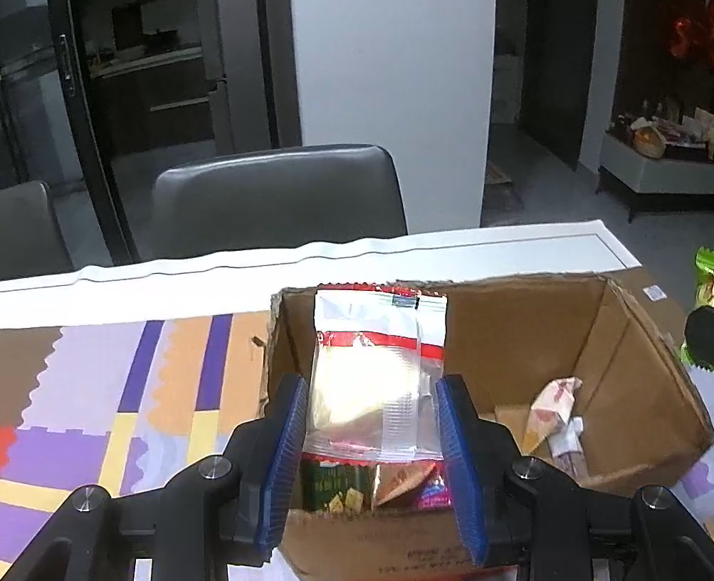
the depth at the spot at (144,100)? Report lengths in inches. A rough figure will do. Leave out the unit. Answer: 110
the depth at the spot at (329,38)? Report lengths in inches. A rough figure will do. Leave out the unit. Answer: 43
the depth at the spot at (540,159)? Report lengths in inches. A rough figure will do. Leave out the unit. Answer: 107
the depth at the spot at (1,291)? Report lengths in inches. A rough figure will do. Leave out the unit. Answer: 22
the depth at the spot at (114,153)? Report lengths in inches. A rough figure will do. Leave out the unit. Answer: 117
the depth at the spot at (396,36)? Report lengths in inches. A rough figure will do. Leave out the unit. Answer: 43
